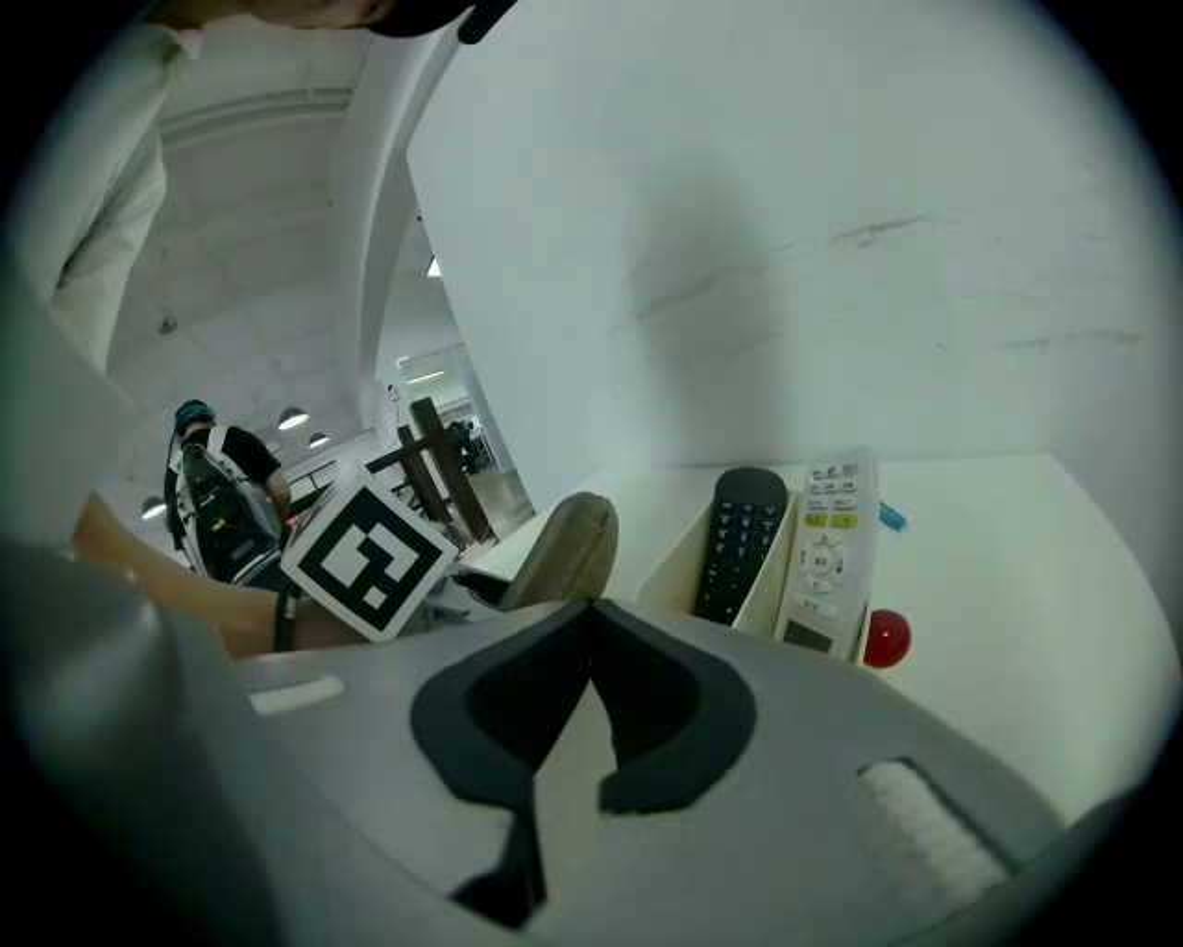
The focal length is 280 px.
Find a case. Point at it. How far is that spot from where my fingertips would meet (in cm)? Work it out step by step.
Where the fingertips would meet: at (576, 599), depth ≈ 10.7 cm
Case: at (564, 548), depth ≈ 18.5 cm
Forward = object depth - fingertip depth = 18.5 - 10.7 = 7.8 cm
Right of the fingertips ≈ -1.3 cm
Down from the fingertips ≈ 0.2 cm
Distance = sqrt(forward^2 + right^2 + down^2) = sqrt(7.8^2 + (-1.3)^2 + 0.2^2) = 7.9 cm
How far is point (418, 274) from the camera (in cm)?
259.4
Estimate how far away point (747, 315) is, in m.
0.309
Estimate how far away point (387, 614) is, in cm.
11.6
